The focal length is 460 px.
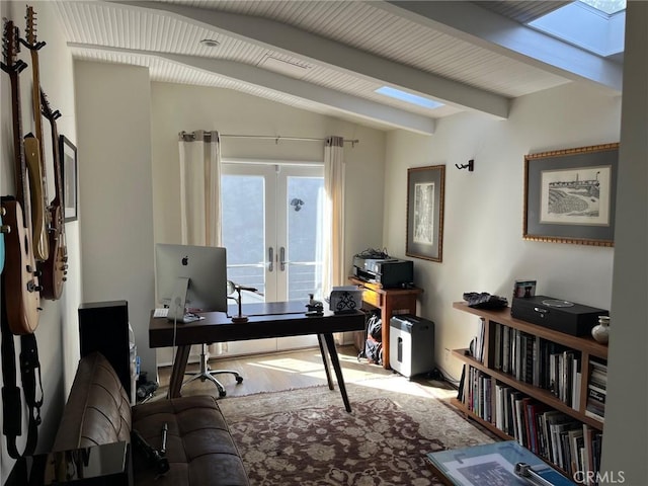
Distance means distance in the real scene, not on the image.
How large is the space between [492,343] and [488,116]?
65.4 inches

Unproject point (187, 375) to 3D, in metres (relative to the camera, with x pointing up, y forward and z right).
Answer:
(-1.21, 4.22, -1.24)

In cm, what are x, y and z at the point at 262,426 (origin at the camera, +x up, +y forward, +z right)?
(-127, 321, -42)

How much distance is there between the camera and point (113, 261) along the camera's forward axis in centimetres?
363

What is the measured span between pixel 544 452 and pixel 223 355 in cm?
299

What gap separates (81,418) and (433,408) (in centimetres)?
260

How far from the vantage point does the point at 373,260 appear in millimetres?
4488

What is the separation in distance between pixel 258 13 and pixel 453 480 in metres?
2.60

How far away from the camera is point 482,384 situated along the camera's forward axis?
10.6ft

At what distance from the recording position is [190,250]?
10.0 ft

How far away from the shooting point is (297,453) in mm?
2867

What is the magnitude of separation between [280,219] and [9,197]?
11.3ft

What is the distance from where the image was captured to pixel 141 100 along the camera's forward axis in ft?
11.9

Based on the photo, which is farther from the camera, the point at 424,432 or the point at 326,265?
the point at 326,265

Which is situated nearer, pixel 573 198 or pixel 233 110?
pixel 573 198

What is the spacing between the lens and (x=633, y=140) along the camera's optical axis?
887 mm

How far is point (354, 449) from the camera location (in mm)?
2916

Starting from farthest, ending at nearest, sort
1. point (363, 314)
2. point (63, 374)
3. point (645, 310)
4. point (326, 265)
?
point (326, 265) > point (363, 314) > point (63, 374) > point (645, 310)

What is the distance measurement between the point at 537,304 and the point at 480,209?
3.57 feet

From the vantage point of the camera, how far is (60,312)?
2344 mm

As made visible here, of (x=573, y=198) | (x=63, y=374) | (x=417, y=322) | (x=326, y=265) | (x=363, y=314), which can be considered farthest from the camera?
(x=326, y=265)

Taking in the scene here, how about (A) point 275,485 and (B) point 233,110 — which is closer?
(A) point 275,485

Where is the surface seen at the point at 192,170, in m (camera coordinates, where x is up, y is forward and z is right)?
(0.67, 4.29, -1.21)
